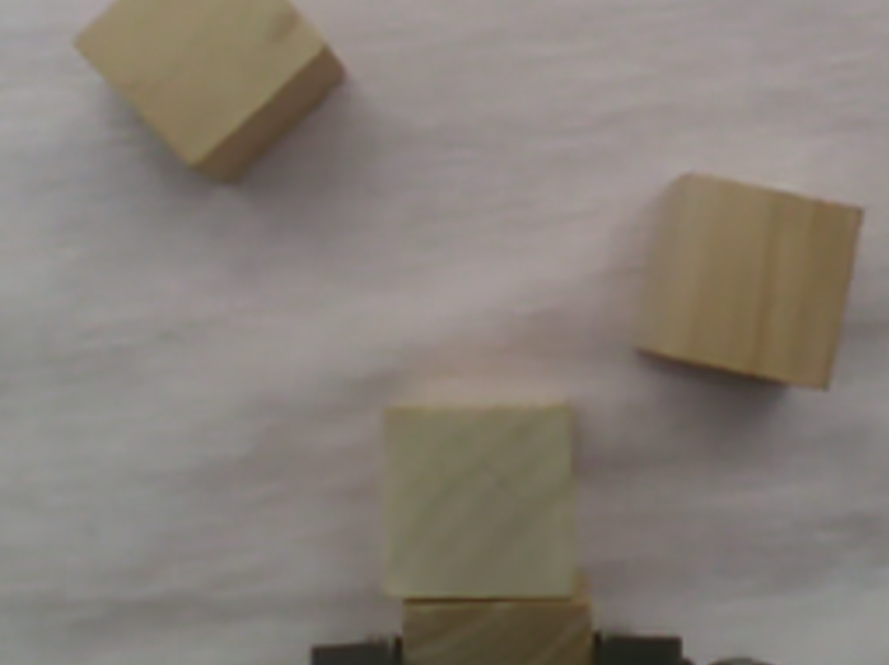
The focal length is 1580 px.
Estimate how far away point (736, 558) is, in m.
0.28
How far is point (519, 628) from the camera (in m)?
0.25
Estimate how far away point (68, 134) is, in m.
0.28
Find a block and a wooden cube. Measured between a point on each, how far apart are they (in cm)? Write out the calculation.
Block: pixel (201, 43), depth ≈ 25.5 cm
Wooden cube: pixel (481, 463), depth ≈ 25.1 cm
Offset across the image ≈ 8.1 cm
Depth offset = 25.5 - 25.1 = 0.4 cm
Distance = √(offset across the image² + depth offset²) = √(8.1² + 0.4²) = 8.1 cm
